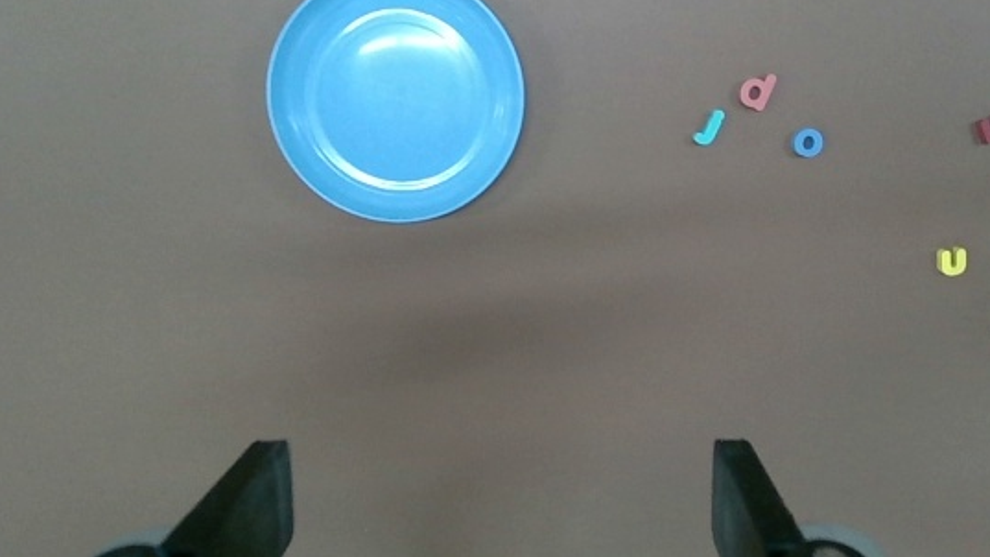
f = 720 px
end effector to the blue plate @ (393, 89) axial (centimetres): 42
the blue plate @ (393, 89) left/right of gripper: left
gripper-frame up/down to the blue plate @ (393, 89) (centimetres; use signs: + is up): 10
